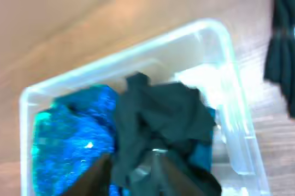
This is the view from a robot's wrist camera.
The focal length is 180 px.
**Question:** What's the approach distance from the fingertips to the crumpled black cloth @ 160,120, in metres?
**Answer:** roughly 0.13 m

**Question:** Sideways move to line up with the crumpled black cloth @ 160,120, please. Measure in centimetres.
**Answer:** 4 cm to the right

